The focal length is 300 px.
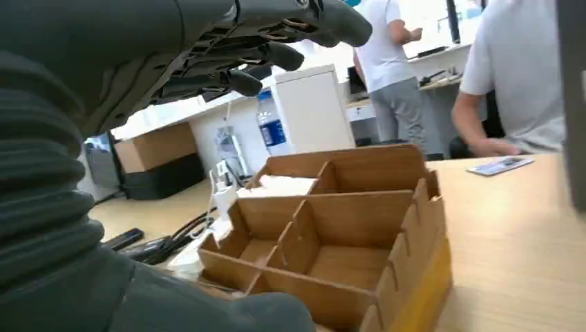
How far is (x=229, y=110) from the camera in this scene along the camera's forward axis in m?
0.820

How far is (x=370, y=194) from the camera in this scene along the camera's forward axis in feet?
0.766

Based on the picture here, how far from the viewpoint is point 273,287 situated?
0.233 meters
